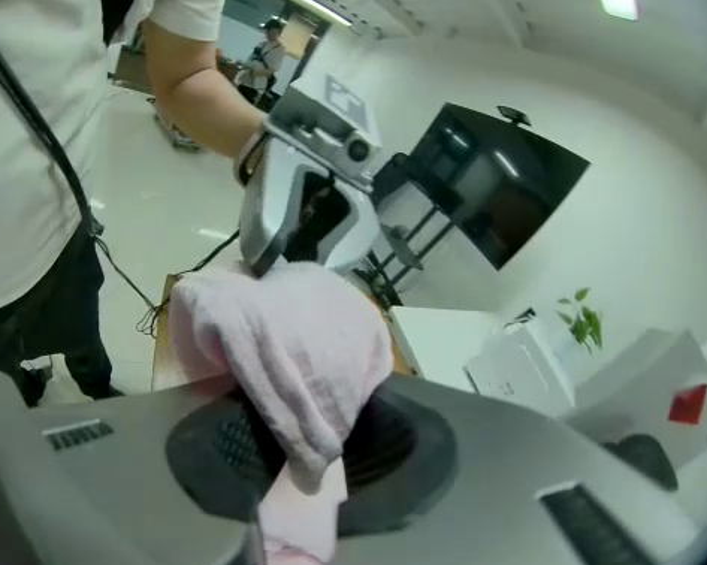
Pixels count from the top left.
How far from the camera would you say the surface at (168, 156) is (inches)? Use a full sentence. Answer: From the lens, the surface at (168, 156) is about 66.3 inches away.
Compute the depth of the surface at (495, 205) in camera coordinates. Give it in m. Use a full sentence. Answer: The surface at (495, 205) appears at a camera distance of 1.182 meters.
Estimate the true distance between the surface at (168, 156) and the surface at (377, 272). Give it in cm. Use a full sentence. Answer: In the real scene, the surface at (168, 156) and the surface at (377, 272) are separated by 262.9 centimeters, point to point.
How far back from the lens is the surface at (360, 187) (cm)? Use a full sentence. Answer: The range from the camera to the surface at (360, 187) is 17.7 centimeters.
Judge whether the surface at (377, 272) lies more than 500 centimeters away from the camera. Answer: No
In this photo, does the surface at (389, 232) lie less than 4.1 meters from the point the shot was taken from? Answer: Yes
